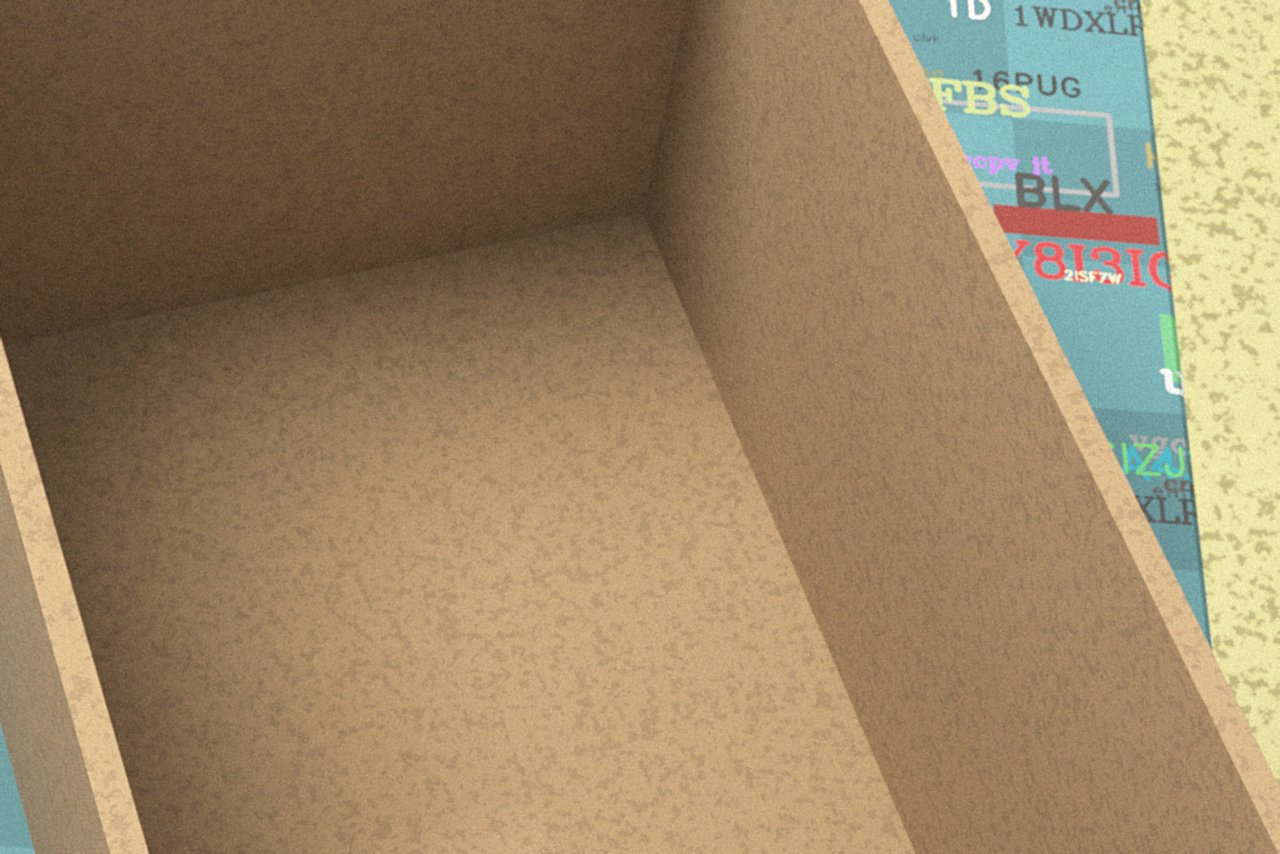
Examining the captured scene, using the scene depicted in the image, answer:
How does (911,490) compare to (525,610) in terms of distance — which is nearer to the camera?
(911,490)

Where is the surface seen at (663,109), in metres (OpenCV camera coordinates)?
(0.006, -0.080, 0.770)

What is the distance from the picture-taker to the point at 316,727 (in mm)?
711

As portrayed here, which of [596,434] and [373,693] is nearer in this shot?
[373,693]

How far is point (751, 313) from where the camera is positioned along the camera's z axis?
0.740 meters

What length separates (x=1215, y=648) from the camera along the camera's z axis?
152.4 cm

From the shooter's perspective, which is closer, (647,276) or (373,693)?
(373,693)

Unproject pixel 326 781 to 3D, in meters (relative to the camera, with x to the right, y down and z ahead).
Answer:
(-0.072, 0.082, 0.704)

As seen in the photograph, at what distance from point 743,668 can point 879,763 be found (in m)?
0.040

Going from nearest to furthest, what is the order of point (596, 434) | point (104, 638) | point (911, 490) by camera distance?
point (911, 490), point (104, 638), point (596, 434)

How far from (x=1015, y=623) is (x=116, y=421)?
24.4cm

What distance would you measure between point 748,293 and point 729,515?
58mm

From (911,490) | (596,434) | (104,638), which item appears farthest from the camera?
(596,434)

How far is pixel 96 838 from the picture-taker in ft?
1.727

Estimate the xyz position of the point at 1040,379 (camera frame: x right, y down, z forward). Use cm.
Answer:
(7.7, -0.9, 58.7)

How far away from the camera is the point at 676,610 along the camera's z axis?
74.1 cm

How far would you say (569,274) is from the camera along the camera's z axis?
0.792m

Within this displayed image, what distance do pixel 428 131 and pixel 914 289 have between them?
0.158 meters

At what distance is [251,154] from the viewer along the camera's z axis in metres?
0.728

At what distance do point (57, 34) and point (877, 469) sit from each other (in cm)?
20.5

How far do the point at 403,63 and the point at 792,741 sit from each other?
18.5cm

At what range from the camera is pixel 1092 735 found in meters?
0.600

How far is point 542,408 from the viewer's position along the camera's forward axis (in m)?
0.768
